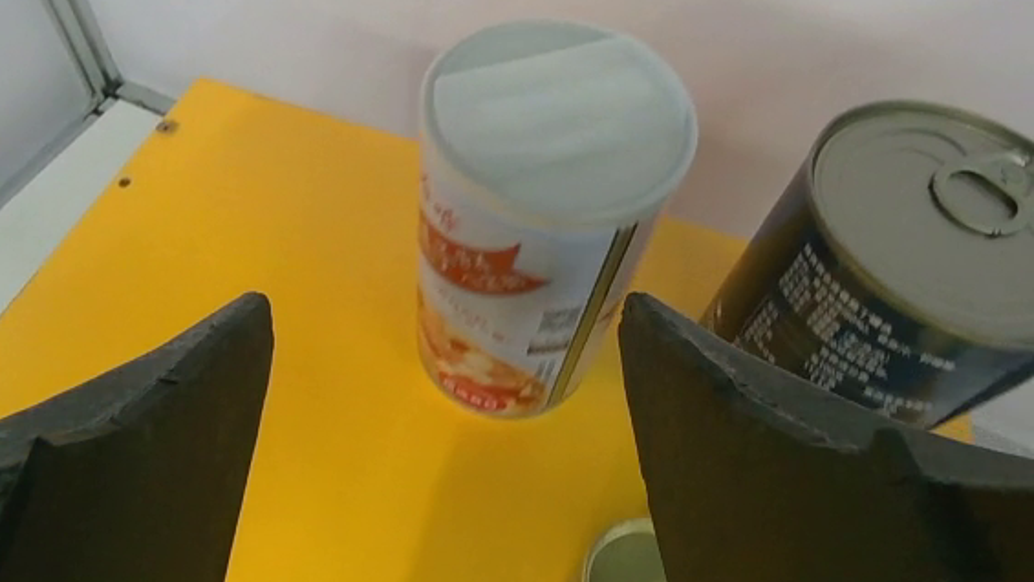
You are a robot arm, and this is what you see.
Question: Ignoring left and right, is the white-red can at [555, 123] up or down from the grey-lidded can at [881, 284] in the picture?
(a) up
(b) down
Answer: a

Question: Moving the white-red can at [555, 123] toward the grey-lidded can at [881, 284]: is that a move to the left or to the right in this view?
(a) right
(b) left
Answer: a

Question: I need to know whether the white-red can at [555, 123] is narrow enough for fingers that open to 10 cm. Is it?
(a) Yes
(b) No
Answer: a

